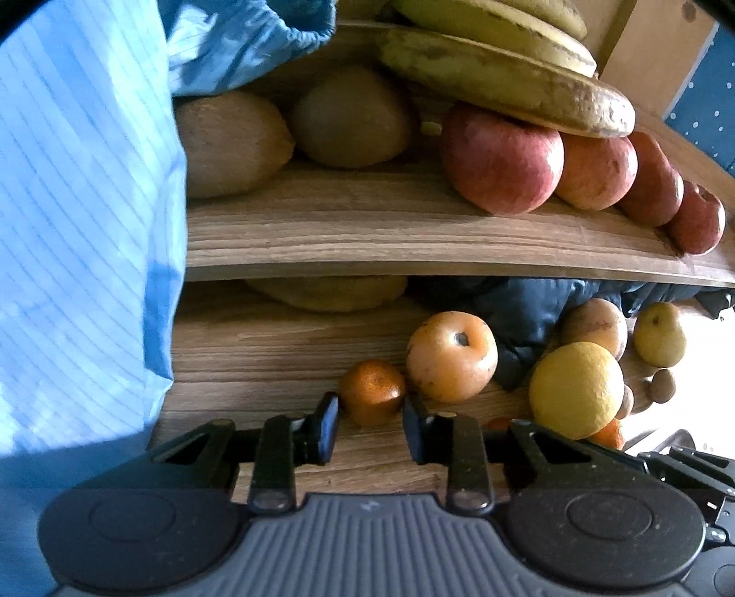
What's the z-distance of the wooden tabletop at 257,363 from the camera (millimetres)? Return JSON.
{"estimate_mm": 179}
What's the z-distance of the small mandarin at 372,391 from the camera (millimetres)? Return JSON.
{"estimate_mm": 147}
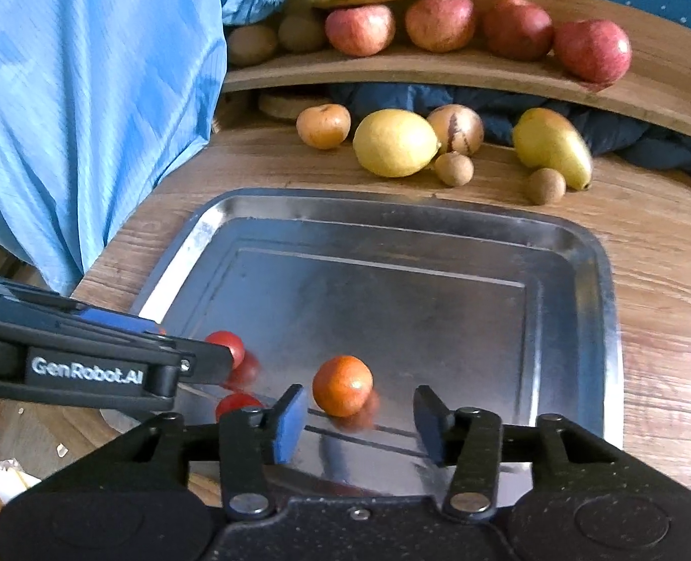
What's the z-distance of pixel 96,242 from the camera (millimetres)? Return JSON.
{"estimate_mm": 307}
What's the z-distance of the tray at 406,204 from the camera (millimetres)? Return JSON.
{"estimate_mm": 247}
